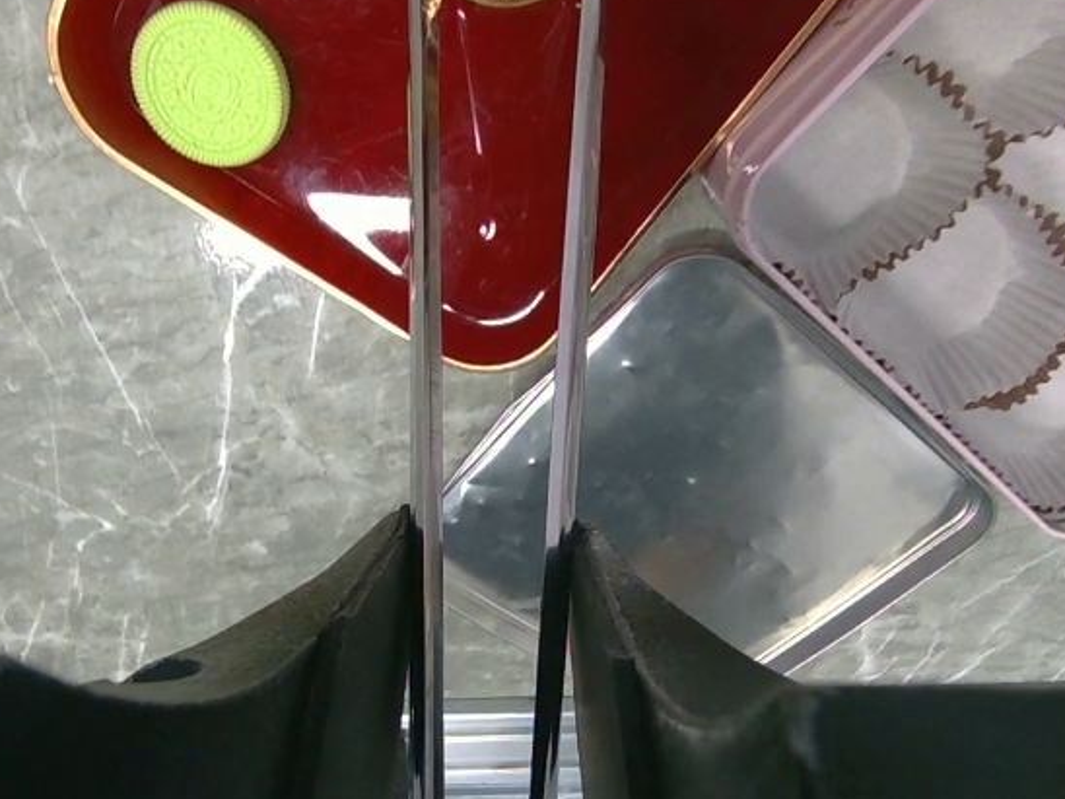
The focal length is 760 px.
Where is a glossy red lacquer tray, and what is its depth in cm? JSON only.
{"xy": [698, 39], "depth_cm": 21.8}
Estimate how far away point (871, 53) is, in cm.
17.2
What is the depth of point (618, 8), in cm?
21.4
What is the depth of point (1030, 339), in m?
0.243
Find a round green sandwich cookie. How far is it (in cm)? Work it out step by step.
Pixel: (210, 86)
Edges: (133, 83), (288, 83)
Apparent span = 288 − 133 = 155 px
Actual span ≈ 4.5 cm
Depth = focal length × actual span / apparent span = 760 × 4.5 / 155 = 22.1 cm
